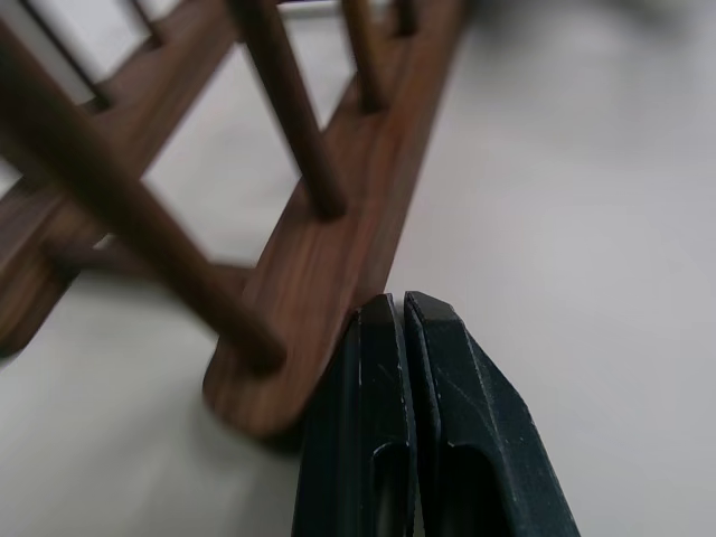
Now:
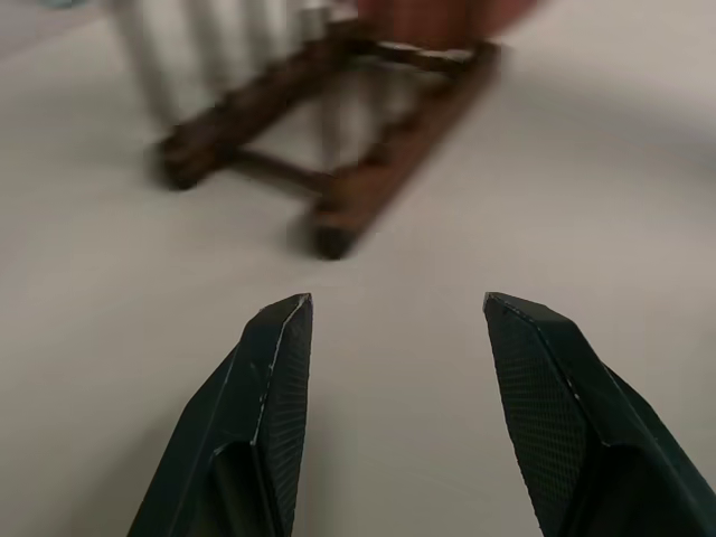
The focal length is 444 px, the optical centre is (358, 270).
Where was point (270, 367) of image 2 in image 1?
on the gripper
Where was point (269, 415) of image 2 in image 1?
on the gripper
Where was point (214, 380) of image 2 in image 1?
on the gripper
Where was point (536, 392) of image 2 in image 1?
on the gripper
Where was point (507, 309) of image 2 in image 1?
on the gripper
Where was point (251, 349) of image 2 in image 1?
on the gripper
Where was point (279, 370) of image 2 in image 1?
on the gripper
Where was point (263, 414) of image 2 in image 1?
on the gripper
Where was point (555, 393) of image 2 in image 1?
on the gripper
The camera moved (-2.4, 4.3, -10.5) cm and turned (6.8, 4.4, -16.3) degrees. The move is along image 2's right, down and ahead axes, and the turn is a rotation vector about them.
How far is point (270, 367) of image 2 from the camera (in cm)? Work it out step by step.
In image 1: it moves with the camera, so can't triangulate
Depth ≈ 7.0 cm
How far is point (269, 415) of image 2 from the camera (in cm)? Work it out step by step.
In image 1: it moves with the camera, so can't triangulate
Depth ≈ 6.6 cm
